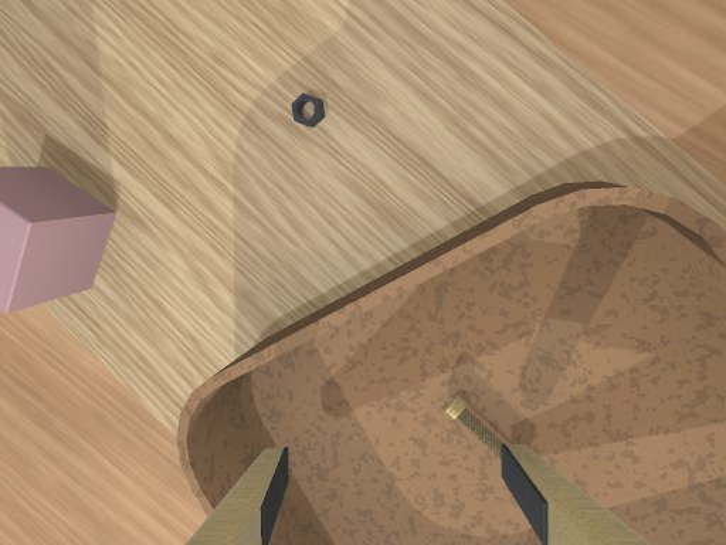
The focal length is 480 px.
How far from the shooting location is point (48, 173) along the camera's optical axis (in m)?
0.20

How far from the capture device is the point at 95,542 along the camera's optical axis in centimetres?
24.8

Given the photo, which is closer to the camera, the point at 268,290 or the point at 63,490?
the point at 268,290

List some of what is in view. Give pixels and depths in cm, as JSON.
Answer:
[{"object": "nut", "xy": [299, 109], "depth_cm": 16.4}, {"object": "bolt", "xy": [472, 423], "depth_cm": 16.3}, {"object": "tray", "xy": [526, 358], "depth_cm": 15.9}, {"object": "block", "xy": [47, 237], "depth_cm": 17.3}]

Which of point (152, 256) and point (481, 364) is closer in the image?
point (481, 364)

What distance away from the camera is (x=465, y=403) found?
0.16m

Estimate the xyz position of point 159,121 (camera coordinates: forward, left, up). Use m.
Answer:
(0.184, 0.078, 0.058)

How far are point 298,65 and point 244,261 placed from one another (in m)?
0.07

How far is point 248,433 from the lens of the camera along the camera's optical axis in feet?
0.65

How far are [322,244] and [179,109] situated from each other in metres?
0.07

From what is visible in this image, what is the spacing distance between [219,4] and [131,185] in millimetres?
77

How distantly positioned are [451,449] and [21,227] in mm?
169

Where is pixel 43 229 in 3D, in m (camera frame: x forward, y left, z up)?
(0.169, 0.113, 0.015)

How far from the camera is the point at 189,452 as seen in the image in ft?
0.54

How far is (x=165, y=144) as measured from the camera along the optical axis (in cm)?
18.5

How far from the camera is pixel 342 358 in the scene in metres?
0.18

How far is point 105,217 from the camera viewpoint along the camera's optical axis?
0.19 m

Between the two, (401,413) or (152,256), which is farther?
(152,256)
